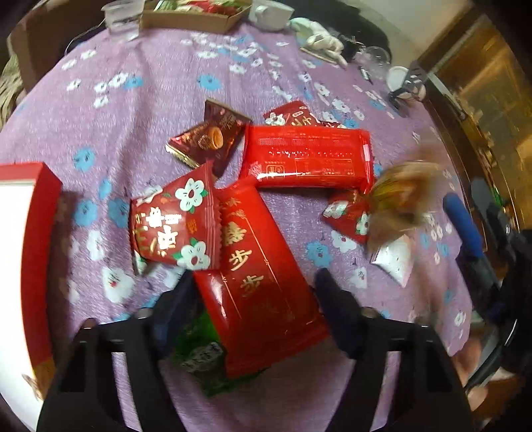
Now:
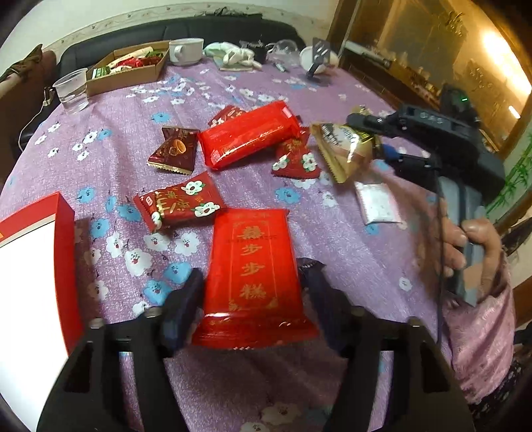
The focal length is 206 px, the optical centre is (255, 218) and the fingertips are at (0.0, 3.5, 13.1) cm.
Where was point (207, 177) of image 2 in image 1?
[233, 196]
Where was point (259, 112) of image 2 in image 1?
[333, 134]
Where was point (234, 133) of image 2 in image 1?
[292, 150]
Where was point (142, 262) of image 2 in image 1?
[120, 288]
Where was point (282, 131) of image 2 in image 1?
[353, 179]
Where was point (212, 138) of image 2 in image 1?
[262, 144]
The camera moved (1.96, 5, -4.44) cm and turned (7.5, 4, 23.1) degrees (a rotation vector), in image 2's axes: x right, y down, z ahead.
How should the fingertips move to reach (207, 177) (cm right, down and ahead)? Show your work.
Same point in image 1: (233, 196)
Lens distortion: small
Without the rotation = (233, 196) rotated by (-7.5, -4, -23.1) degrees = (217, 236)
Shift in y = 236 - 177 = 59 px
Pixels from centre = 236 - 218 = 18 px
Depth = (focal length * move down - pixels from centre * move ahead) / shift = (206 * 5 - 18 * (-4.44)) / 59 = (1030 - (-79.92)) / 59 = 1109.92 / 59 = 18.8 cm
Right of the camera ≈ -4.5 cm
Down from the camera ≈ -3.9 cm
Offset = (right, down, depth) - fingertips = (-4.5, -3.9, 18.8) - (0.0, 3.5, 13.1) = (-4.5, -7.4, 5.7) cm
Is that point where the fingertips would close? no
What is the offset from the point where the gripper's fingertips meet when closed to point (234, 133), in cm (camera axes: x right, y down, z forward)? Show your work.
Same point in image 1: (292, 150)
Lens distortion: too large to triangulate
Estimated depth ≈ 19.5 cm
Right of the camera ≈ -2.1 cm
Down from the camera ≈ -8.6 cm
Offset = (right, down, depth) - fingertips = (-2.1, -8.6, 19.5) - (0.0, 3.5, 13.1) = (-2.1, -12.1, 6.4) cm
Is that point where the fingertips would close? no
